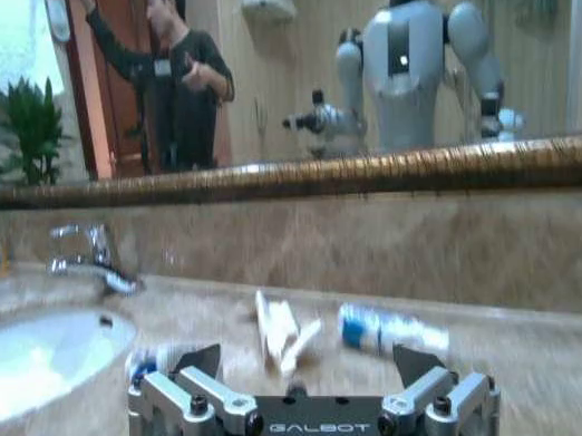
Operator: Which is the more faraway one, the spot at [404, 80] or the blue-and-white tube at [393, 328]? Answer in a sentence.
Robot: The spot at [404, 80] is the farther one.
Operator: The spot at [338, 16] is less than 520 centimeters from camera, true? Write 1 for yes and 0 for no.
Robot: 1
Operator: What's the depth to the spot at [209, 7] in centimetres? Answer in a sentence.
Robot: That's 238 centimeters.
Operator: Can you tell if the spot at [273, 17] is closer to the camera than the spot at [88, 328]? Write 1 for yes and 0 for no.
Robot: 0
